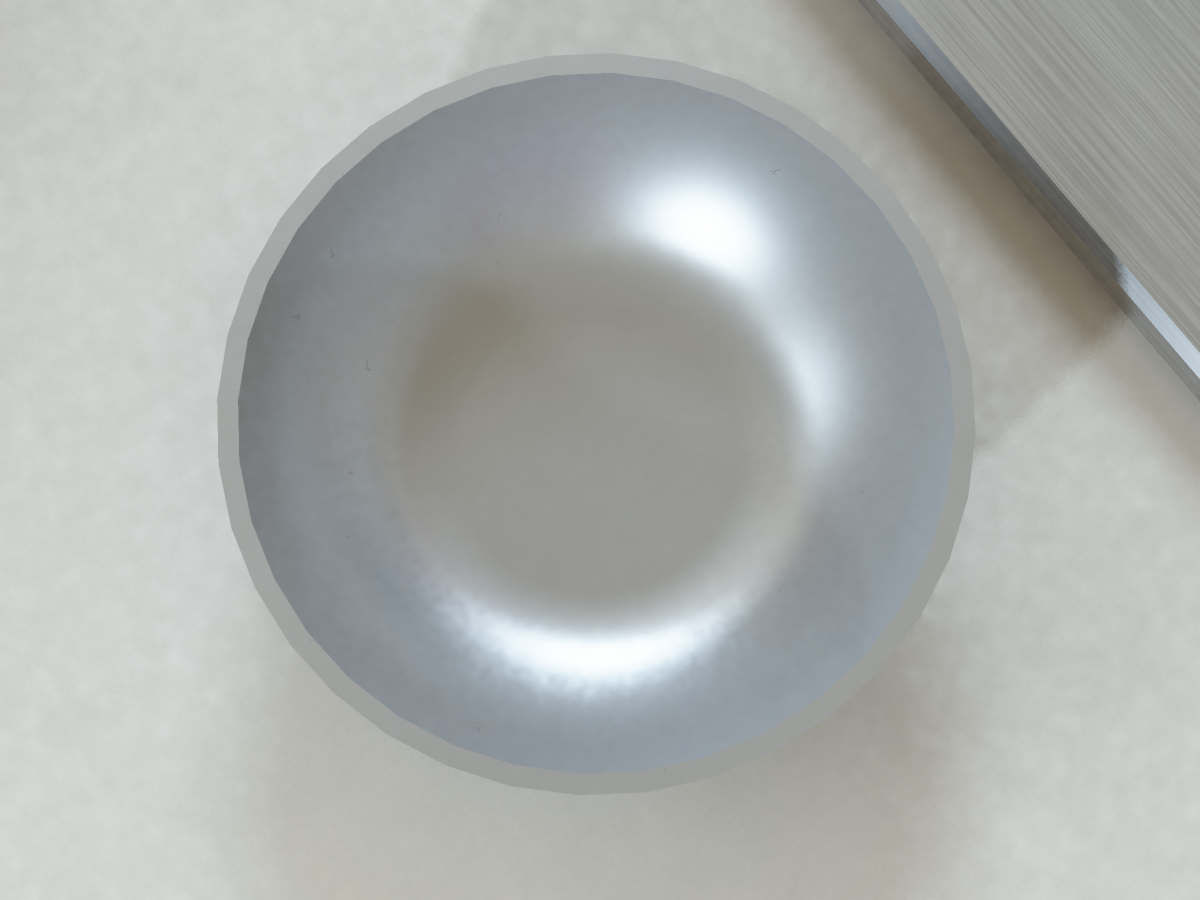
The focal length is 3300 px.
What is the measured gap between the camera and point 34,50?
1.685 feet

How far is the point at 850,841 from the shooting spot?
1.602ft

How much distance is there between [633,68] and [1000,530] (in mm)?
89

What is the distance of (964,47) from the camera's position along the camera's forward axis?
500 millimetres

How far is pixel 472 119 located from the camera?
1.587ft

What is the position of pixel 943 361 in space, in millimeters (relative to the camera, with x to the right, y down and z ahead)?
(49, -13, 472)

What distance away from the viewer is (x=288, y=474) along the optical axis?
0.480 meters

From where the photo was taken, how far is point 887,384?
485mm

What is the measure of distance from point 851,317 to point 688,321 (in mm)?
26

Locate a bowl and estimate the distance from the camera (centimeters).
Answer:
[595, 424], 49.7 centimeters

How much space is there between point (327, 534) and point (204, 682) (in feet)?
0.103

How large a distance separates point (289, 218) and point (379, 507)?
0.046 meters

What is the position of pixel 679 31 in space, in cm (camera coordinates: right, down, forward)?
(1.2, -6.5, 51.4)

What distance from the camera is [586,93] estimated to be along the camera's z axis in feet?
1.587

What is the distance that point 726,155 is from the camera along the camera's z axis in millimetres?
488
